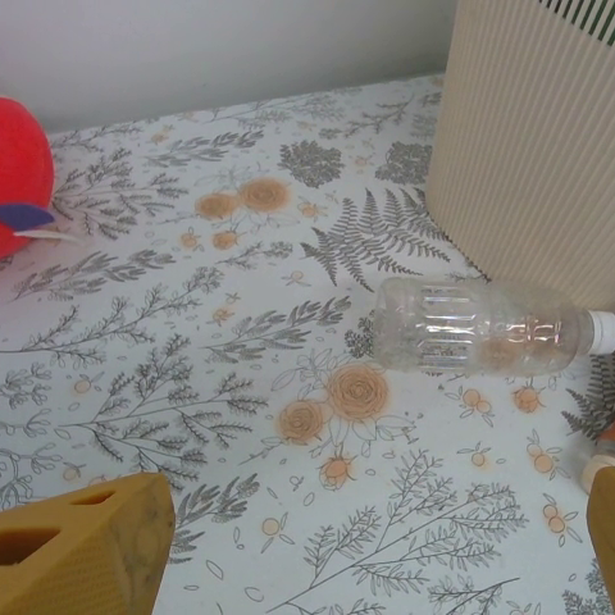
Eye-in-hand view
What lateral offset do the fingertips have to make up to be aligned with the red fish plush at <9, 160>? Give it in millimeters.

left by 233 mm

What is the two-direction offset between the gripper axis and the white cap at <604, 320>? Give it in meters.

right by 0.153 m / down by 0.081 m

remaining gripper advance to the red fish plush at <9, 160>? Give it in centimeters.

25.3 cm

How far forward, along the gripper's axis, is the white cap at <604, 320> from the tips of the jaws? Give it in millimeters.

234 mm

